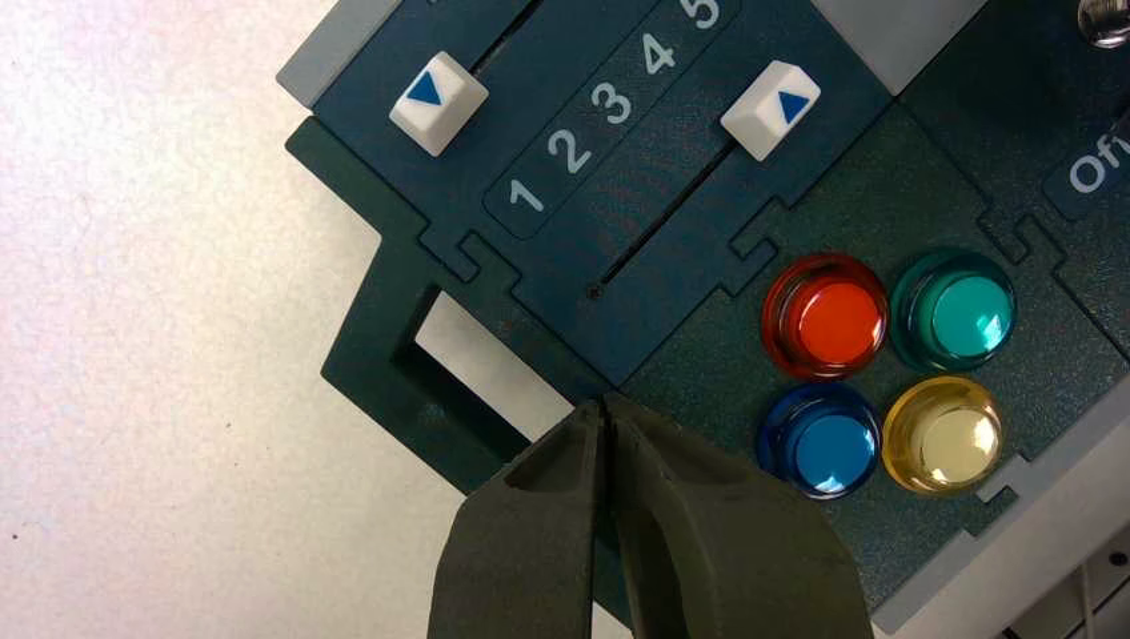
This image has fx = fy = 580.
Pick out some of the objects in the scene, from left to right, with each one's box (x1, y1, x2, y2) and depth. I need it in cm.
- dark green control panel: [288, 0, 1130, 630]; 14.4 cm
- blue button: [757, 383, 881, 499]; 14.8 cm
- red button: [762, 254, 889, 379]; 14.2 cm
- yellow button: [882, 377, 1002, 495]; 15.0 cm
- green button: [931, 277, 1013, 357]; 14.4 cm

